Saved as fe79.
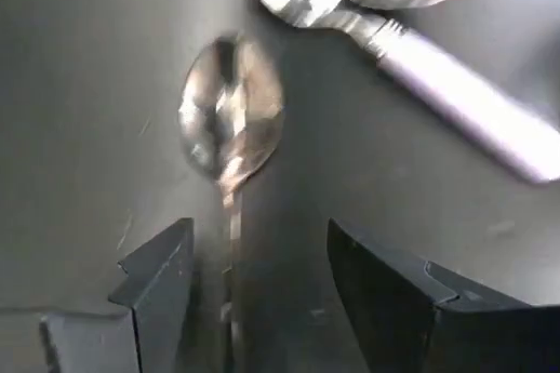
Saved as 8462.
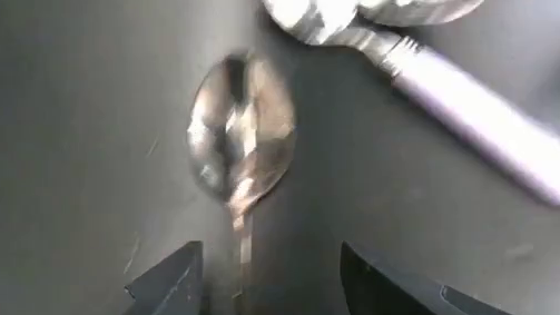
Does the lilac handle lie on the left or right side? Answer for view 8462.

Right

